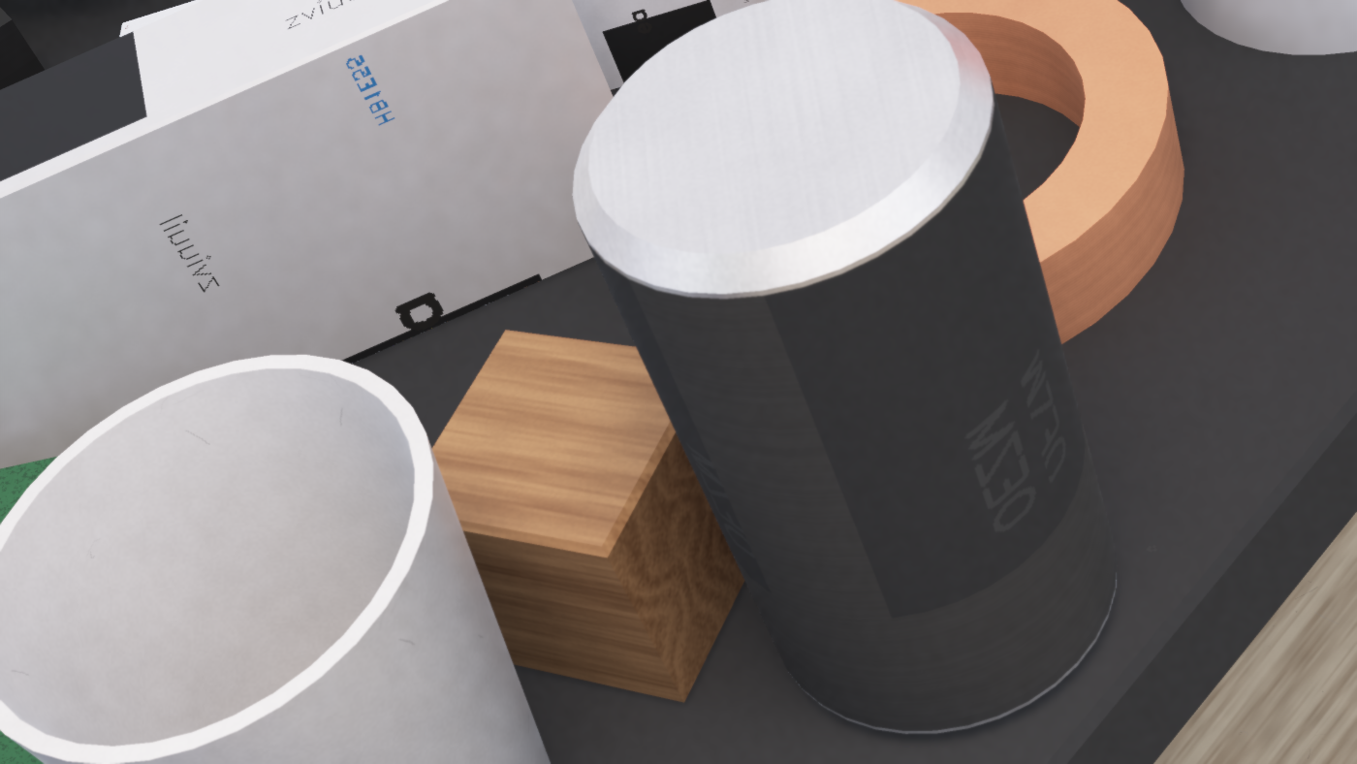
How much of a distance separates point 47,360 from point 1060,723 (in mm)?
240

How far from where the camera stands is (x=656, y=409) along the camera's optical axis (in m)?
0.399

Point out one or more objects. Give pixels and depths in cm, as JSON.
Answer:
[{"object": "block", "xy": [586, 516], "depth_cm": 38.7}]

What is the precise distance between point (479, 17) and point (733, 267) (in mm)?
168

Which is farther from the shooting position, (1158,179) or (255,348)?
(255,348)

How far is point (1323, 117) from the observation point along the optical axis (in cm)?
46.6

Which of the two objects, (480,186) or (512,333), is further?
(480,186)

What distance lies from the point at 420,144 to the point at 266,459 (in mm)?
116

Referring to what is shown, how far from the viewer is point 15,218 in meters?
0.459

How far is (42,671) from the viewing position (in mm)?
357

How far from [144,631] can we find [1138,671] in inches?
6.95

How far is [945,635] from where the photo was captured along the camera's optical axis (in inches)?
14.40

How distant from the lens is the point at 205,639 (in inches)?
15.48

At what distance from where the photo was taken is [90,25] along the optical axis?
0.652 metres

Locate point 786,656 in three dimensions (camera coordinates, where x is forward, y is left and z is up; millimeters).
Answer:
(395, -20, -50)

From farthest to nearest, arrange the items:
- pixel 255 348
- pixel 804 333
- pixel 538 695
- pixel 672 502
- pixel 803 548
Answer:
pixel 255 348
pixel 538 695
pixel 672 502
pixel 803 548
pixel 804 333

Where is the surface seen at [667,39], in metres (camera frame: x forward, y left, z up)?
(0.540, 0.003, 0.085)

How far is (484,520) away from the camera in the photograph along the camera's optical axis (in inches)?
15.51
